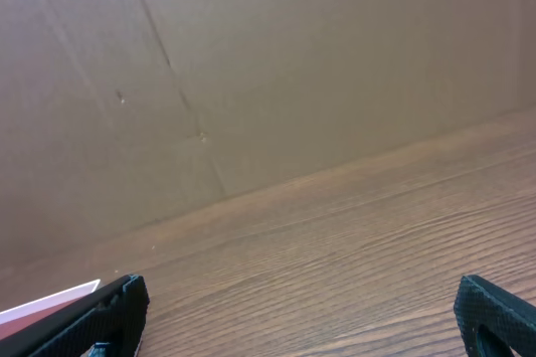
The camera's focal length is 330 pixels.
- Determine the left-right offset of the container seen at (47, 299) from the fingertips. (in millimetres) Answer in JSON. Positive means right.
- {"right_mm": -261}
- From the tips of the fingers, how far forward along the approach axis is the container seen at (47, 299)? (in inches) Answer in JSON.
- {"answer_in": 7.0}
